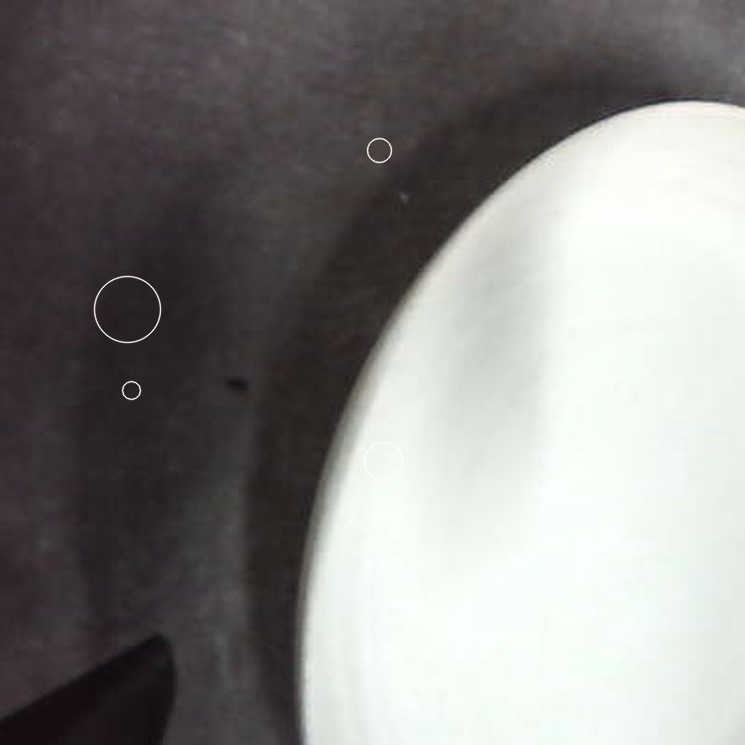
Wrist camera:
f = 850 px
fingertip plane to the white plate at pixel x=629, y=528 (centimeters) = 8.1
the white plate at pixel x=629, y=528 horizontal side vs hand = right
